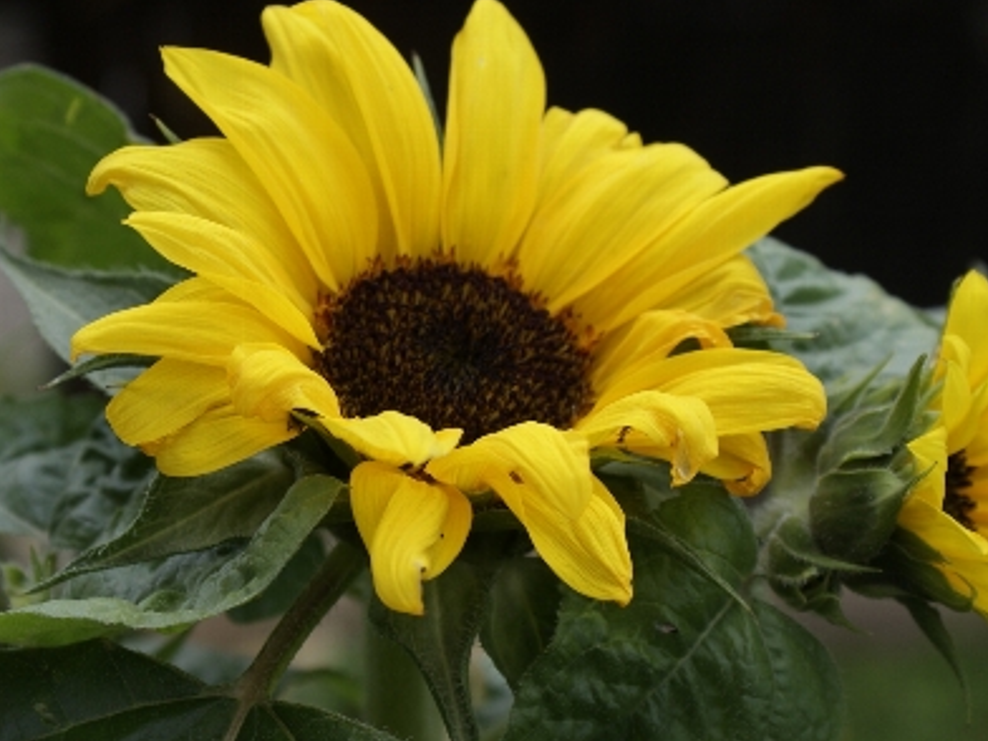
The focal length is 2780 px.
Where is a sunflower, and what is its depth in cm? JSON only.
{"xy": [444, 293], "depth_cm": 55.6}
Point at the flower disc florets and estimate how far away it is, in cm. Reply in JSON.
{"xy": [452, 349], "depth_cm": 54.7}
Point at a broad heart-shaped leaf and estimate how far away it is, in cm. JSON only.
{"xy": [160, 585], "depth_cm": 49.1}
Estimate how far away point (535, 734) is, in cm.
49.4
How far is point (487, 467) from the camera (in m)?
0.471
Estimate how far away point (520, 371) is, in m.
0.545
